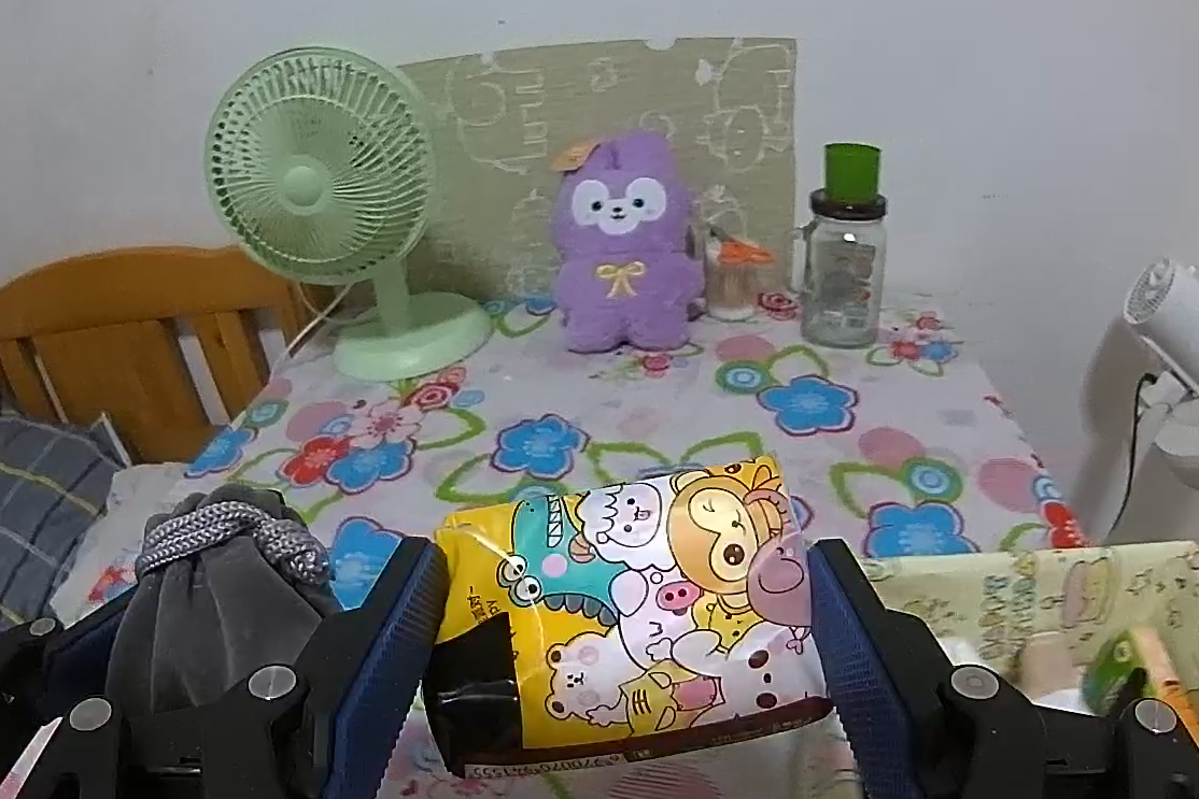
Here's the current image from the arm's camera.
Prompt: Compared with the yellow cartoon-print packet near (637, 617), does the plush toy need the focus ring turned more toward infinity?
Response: Yes

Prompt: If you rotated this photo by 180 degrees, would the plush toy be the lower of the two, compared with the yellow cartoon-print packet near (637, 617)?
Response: Yes

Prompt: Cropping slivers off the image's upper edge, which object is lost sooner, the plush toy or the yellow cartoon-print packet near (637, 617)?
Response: The plush toy

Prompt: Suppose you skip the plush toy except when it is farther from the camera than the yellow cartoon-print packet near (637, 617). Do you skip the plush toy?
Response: No

